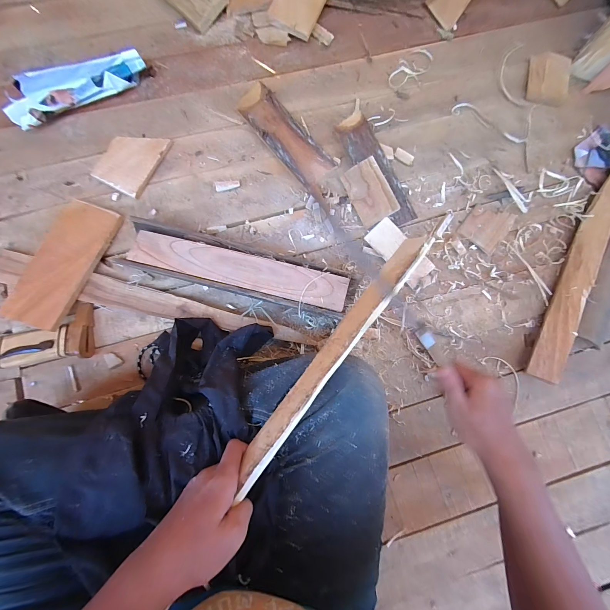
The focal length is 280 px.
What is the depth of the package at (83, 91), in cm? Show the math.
Opposite edges: (2, 111), (141, 56)
True size ≈ 29.2 cm
Size in pixels = √((141 - 2)² + (111 - 56)²) = 149 px
Depth = focal length · true size / size in pixels = 280 · 29.2 / 149 = 54.9 cm
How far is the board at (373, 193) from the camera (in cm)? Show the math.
Opposite edges: (354, 165), (383, 219)
True size ≈ 12.0 cm
Size in pixels = √((383 - 354)² + (219 - 165)²) = 61 px
Depth = focal length · true size / size in pixels = 280 · 12.0 / 61 = 55.1 cm
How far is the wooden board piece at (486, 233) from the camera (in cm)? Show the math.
Opposite edges: (513, 213), (486, 254)
True size ≈ 10.0 cm
Size in pixels = √((513 - 486)² + (254 - 213)²) = 49 px
Depth = focal length · true size / size in pixels = 280 · 10.0 / 49 = 57.1 cm
